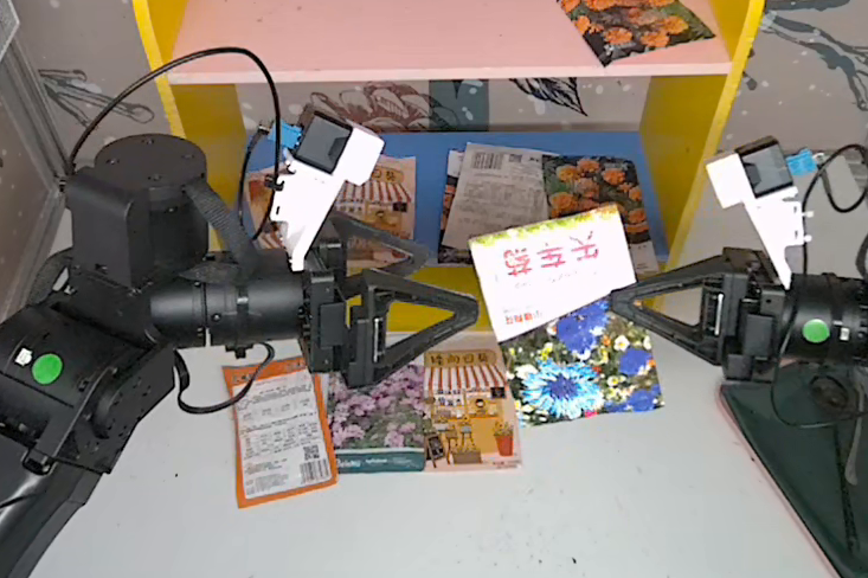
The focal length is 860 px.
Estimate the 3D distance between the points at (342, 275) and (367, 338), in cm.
7.6
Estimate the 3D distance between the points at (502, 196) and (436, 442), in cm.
28.8
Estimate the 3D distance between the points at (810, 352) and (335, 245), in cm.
30.6
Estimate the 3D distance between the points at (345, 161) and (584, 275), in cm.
19.2
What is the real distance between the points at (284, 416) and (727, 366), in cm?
56.9
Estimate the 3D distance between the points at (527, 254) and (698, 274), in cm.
11.3
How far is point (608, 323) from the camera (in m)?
0.594
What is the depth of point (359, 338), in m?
0.479
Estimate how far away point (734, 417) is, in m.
0.965
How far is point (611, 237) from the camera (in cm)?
58.0
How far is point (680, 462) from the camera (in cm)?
93.7
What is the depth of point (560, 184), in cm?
100.5
